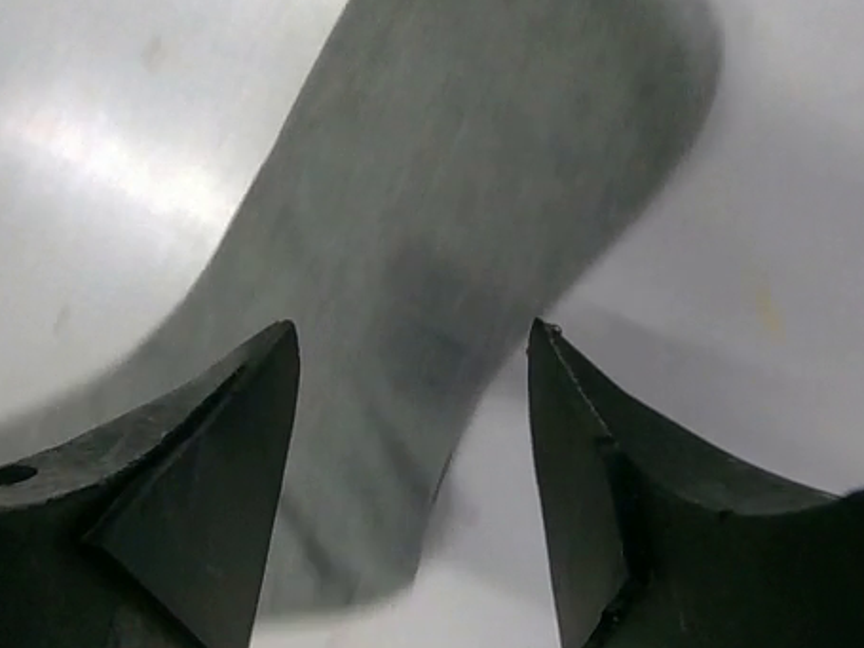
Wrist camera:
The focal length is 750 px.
Sideways adjustment for the grey sock near [507, 88]?
[A] 22 millimeters right
[B] 22 millimeters left

[A]

The grey sock near [507, 88] — depth?
[A] 258 millimeters
[B] 179 millimeters

[B]

